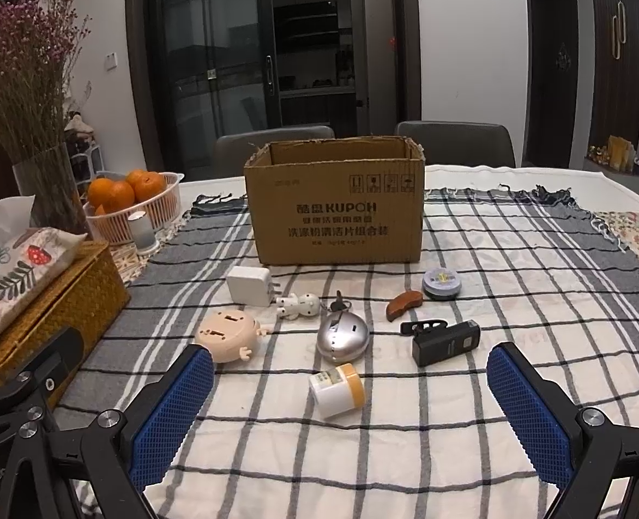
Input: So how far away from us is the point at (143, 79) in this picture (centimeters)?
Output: 154.7 centimetres.
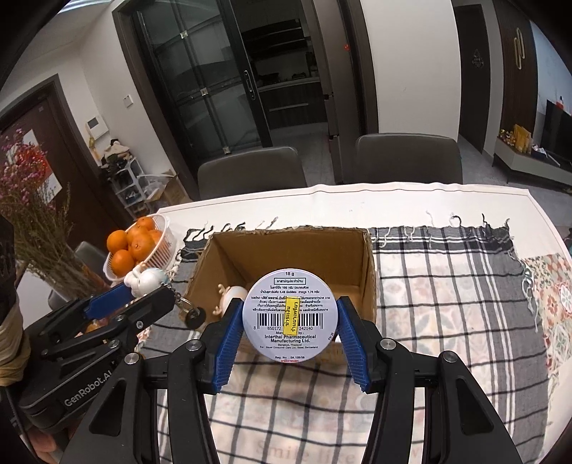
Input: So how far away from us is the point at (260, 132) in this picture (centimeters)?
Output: 139.8 centimetres.
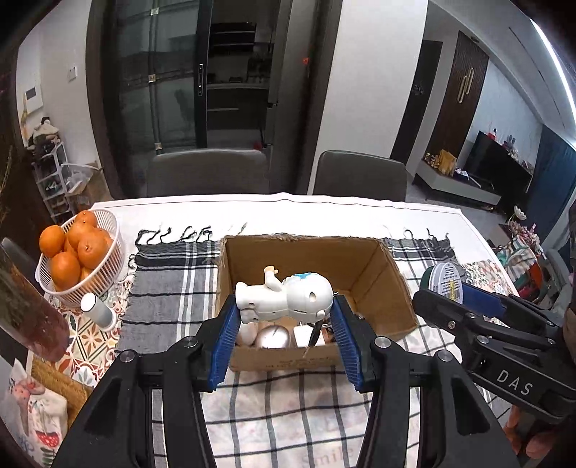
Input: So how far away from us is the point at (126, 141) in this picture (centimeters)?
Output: 117.9 centimetres.
